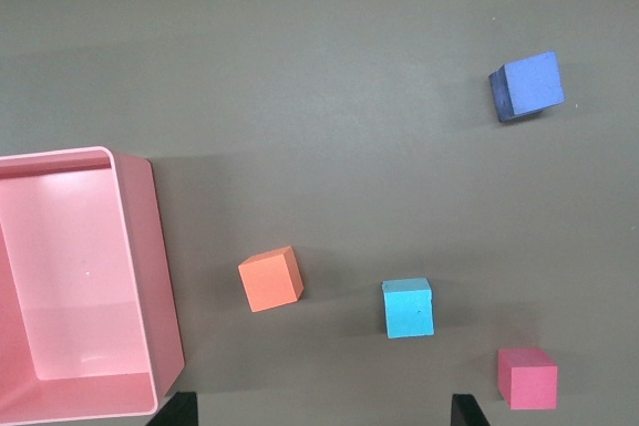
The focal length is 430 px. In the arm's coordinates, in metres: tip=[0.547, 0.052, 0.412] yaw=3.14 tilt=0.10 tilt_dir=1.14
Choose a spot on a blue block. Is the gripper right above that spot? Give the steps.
Blue block: pixel (525, 86)
Where the gripper would land: (359, 231)
Gap right in the image ~ 0.194 m
Gap up in the image ~ 0.171 m
Image right, in the arm's axes = (cos(yaw), sin(yaw)) = (cos(3.14), sin(3.14)) = (-1.000, 0.002)
Image up, in the arm's axes = (-sin(yaw), cos(yaw)) = (-0.002, -1.000)
Move = gap right * image right + gap up * image up = 0.194 * (-1.000, 0.002) + 0.171 * (-0.002, -1.000) = (-0.194, -0.171) m
Goal = tip + move = (0.547, 0.052) + (-0.194, -0.171) = (0.353, -0.119) m
Distance to move = sqrt((-0.194)**2 + (-0.171)**2) = 0.259 m
Lined up (within 0.02 m)? 0.259 >= 0.02, so no
